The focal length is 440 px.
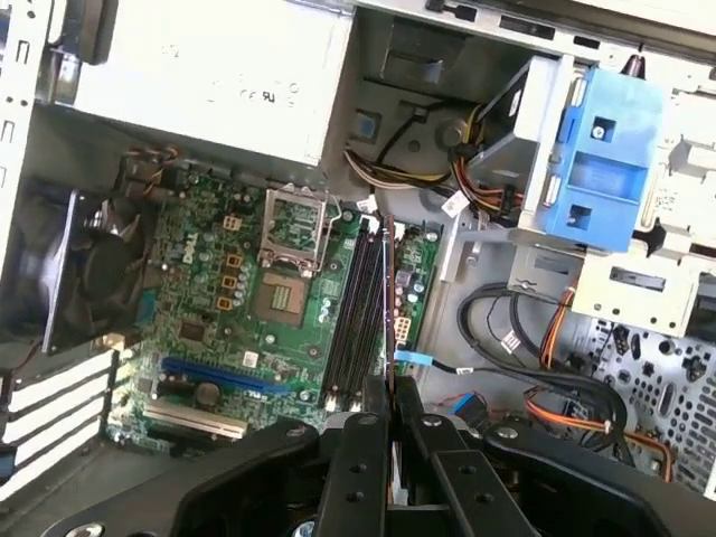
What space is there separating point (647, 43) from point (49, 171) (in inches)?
12.18

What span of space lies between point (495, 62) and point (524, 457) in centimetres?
22.1

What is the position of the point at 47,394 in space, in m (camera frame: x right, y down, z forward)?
(-0.211, 0.082, 0.297)

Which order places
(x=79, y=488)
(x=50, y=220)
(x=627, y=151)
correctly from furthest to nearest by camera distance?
(x=79, y=488) > (x=50, y=220) > (x=627, y=151)

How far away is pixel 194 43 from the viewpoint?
0.22 meters

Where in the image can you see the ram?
(387, 301)

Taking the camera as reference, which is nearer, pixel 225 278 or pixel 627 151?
pixel 627 151

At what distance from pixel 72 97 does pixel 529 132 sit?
0.759 feet

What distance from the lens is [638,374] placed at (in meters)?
0.31

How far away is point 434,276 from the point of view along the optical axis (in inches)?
14.89

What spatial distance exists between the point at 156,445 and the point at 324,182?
0.906 feet

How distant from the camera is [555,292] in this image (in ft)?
1.07

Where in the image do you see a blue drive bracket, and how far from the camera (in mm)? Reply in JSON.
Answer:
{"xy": [610, 156], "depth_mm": 211}

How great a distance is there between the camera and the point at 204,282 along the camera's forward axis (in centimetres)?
37.1

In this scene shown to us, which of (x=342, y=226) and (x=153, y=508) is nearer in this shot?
(x=153, y=508)

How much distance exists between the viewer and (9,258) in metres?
0.22

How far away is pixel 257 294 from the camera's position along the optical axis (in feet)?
1.22

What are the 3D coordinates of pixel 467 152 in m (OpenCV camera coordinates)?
(0.074, -0.083, 0.303)

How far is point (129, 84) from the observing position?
222mm
